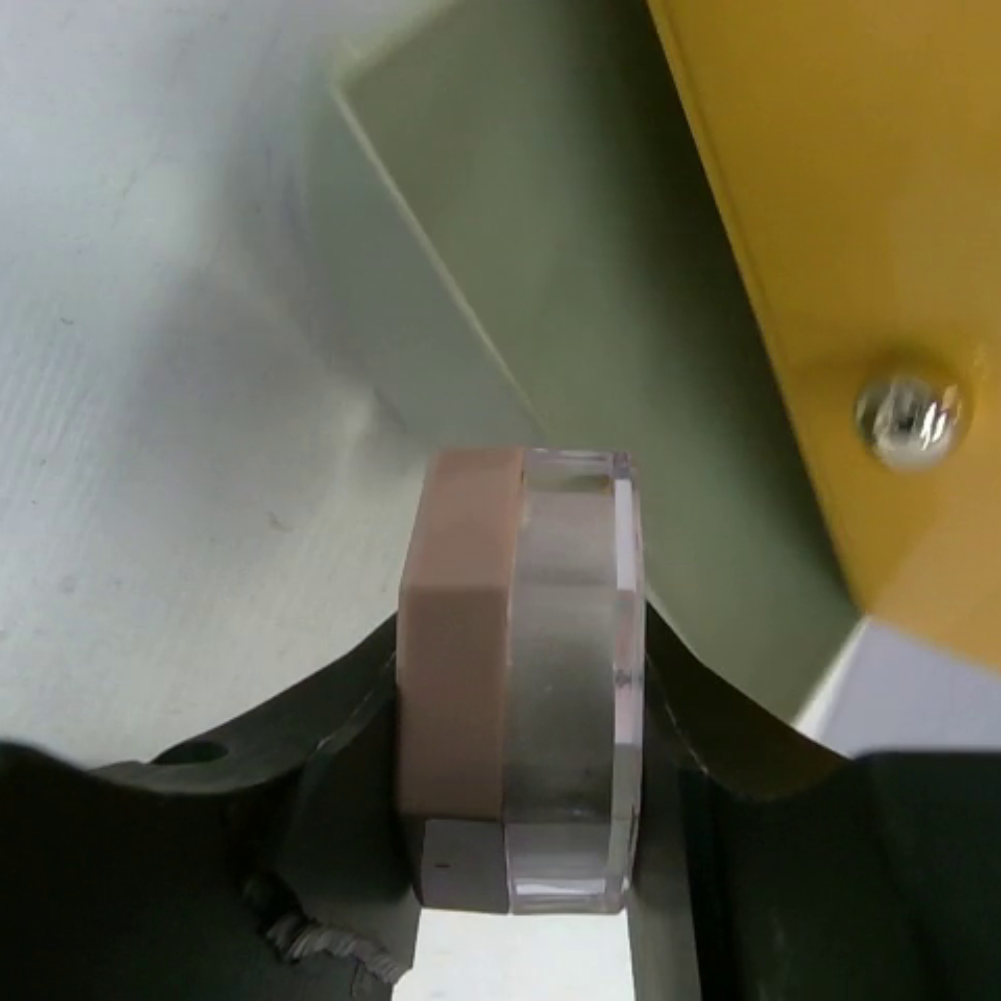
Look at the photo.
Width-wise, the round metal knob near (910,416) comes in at 2 cm.
